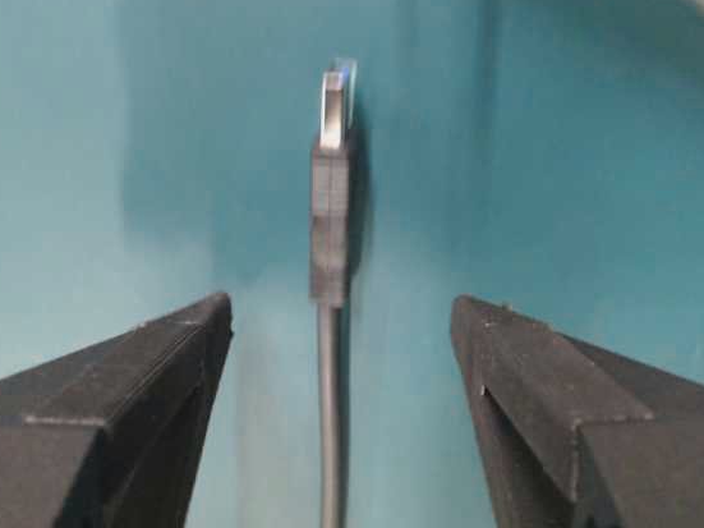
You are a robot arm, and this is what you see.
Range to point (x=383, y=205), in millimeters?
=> 169 millimetres.
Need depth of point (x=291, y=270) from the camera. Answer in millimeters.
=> 173 millimetres.
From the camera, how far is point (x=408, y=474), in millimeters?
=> 192 millimetres.
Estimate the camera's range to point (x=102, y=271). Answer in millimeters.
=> 171 millimetres.
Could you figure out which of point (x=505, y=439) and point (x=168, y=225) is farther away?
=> Point (x=168, y=225).
